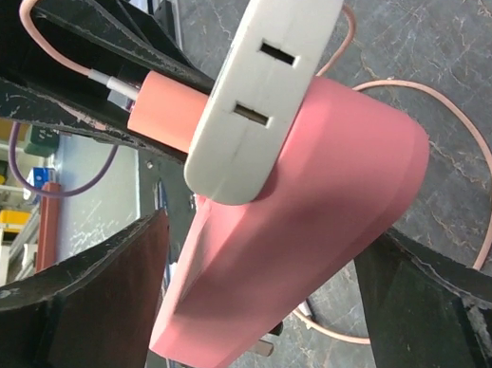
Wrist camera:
Looking at this frame, how far are the fingertips from the white adapter block located at (291, 13)? Answer in centimetres.
8.7 cm
Give the distance from the end effector fingertips to the pink socket block located at (269, 246). Answer in centimetres.
5.2 cm
